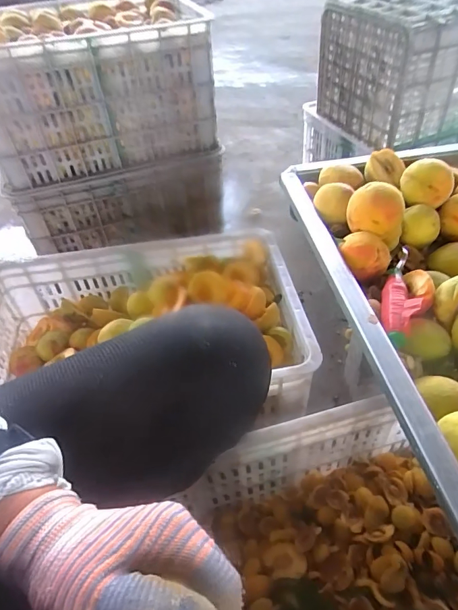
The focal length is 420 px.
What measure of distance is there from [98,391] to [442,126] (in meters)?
1.174

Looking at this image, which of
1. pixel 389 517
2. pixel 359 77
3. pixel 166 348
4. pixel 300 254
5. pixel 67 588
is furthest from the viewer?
pixel 300 254

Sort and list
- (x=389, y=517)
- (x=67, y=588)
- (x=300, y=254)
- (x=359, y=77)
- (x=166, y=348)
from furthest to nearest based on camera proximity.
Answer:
(x=300, y=254) > (x=359, y=77) > (x=389, y=517) > (x=166, y=348) > (x=67, y=588)

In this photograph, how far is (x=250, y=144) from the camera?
1843mm

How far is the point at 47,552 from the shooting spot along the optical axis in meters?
0.213

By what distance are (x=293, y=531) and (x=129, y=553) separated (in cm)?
44.3

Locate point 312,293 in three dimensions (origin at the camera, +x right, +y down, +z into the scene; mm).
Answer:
(221, -26, 1091)

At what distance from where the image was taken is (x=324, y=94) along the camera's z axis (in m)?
1.235

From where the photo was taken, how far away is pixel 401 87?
985 mm

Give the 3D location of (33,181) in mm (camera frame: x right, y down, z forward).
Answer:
(-439, -274, 1003)

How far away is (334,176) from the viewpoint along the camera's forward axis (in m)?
0.569

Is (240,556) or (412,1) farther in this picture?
(412,1)

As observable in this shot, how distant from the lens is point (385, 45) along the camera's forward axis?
97.6 cm

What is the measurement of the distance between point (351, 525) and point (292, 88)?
2275 mm

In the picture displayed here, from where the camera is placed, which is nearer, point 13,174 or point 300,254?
point 13,174

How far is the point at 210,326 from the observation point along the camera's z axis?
0.360 metres

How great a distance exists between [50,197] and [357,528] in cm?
93.5

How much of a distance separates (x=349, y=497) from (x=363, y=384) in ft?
0.569

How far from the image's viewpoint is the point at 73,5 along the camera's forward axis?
3.563 feet

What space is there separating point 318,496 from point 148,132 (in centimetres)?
87.9

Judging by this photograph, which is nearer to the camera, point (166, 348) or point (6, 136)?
point (166, 348)

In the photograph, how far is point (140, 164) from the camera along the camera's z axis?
1.063 m

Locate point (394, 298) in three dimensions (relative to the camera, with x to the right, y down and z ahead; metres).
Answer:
(0.166, -0.006, 0.412)
